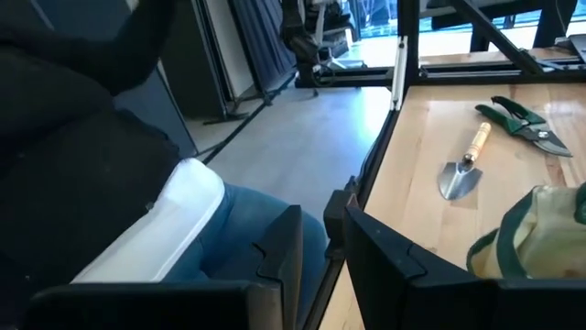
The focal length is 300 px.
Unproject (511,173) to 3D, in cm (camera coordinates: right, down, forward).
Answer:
(28.6, 1.1, 39.3)

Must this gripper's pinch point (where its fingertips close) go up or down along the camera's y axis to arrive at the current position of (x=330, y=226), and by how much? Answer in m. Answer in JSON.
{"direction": "down", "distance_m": 0.052}

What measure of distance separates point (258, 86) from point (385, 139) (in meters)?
2.76

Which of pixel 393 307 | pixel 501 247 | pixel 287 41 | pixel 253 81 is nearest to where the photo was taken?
pixel 393 307

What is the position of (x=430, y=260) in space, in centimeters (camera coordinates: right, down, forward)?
(2.9, 2.1, 6.5)

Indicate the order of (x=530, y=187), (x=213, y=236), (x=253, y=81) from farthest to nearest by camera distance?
(x=253, y=81)
(x=213, y=236)
(x=530, y=187)

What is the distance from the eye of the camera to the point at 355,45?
3.52m

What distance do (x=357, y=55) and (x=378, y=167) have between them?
3107 mm

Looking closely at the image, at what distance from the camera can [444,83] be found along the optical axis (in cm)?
62.7

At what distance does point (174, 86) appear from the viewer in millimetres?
2871

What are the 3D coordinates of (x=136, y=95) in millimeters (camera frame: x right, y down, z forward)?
(-1050, -452, 1912)

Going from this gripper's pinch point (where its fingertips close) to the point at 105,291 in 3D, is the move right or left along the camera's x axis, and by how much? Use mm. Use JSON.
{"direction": "left", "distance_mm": 33}

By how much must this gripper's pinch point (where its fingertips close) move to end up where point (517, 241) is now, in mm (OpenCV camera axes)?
(126, 29, 73)

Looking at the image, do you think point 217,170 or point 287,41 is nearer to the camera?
point 287,41

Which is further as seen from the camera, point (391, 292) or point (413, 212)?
point (413, 212)

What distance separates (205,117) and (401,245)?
314.0 centimetres

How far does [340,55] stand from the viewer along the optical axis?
3302 mm

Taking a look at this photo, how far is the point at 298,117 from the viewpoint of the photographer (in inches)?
101.21

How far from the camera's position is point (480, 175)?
0.40m

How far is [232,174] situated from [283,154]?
0.39m

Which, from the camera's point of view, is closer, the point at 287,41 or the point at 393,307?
the point at 393,307

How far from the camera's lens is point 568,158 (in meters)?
0.39

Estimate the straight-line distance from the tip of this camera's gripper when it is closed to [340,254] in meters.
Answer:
0.26

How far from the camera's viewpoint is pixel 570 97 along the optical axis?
1.625 feet

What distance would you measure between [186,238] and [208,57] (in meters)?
2.49

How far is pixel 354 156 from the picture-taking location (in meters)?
1.94
